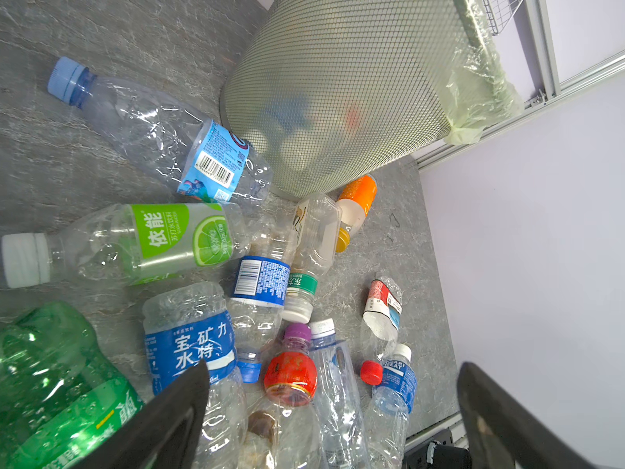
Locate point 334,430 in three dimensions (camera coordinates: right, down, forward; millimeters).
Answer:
(26, 209, 303)

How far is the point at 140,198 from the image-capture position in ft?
0.874

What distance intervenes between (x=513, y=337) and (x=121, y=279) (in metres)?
0.820

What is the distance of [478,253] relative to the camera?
74.6cm

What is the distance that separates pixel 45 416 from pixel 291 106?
11.37 inches

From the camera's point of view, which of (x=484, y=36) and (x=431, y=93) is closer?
(x=484, y=36)

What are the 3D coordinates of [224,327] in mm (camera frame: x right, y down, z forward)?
(-73, 73, 227)

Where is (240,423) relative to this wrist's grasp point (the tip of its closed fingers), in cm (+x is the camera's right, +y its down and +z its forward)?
(-6.1, 9.1, 12.2)

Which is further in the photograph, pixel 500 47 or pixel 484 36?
pixel 500 47

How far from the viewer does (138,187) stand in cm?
26.8

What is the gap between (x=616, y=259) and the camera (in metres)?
0.556

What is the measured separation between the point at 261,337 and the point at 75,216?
0.186m

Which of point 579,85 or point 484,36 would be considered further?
point 579,85

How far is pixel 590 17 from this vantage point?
21.10 inches

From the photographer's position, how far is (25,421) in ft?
0.489

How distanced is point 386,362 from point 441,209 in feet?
1.972

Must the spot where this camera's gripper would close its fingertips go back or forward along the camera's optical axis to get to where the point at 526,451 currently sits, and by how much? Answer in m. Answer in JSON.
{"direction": "back", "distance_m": 0.035}

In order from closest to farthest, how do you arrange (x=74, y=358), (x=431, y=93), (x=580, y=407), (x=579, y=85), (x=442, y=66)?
(x=74, y=358) < (x=442, y=66) < (x=431, y=93) < (x=580, y=407) < (x=579, y=85)

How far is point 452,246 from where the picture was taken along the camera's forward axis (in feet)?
2.617

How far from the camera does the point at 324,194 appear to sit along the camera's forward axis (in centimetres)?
37.5

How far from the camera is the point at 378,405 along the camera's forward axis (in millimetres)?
380

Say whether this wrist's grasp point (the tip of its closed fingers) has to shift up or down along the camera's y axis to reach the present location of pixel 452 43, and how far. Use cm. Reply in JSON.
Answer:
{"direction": "up", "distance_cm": 17.8}

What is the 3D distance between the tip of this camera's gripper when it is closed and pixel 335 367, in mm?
238

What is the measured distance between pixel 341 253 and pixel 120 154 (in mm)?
327

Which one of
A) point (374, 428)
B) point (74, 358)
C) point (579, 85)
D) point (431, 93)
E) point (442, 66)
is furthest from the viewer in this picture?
point (579, 85)

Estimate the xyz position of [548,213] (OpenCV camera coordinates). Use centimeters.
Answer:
(62.3, -5.1, 66.0)

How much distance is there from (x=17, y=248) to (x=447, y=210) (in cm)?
91.6
